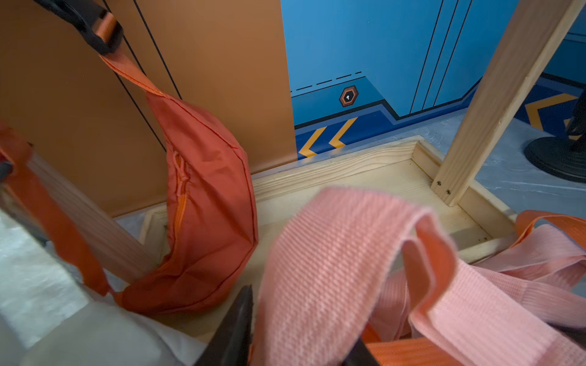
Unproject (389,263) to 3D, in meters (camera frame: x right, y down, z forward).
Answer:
(0.035, 0.026, 0.070)

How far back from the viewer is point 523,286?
0.21 metres

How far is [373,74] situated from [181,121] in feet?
1.36

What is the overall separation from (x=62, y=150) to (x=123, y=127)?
111mm

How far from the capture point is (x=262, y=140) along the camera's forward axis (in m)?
0.47

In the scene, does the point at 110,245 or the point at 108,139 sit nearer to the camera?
the point at 110,245

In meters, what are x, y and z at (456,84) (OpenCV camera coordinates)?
(0.441, -0.234, 0.533)

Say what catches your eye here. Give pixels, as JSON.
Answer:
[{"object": "strap", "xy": [333, 253]}]

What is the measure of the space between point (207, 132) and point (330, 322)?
0.21m

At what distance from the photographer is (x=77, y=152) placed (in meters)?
0.37

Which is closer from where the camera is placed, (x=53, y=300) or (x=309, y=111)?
(x=53, y=300)

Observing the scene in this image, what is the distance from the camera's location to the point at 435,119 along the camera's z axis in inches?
22.17

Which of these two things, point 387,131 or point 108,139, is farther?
point 387,131

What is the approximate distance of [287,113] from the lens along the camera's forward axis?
44.7 centimetres

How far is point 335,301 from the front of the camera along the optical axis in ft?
0.23

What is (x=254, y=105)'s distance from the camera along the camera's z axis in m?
0.41

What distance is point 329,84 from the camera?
0.43 meters

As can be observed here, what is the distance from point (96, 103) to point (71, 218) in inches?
8.48
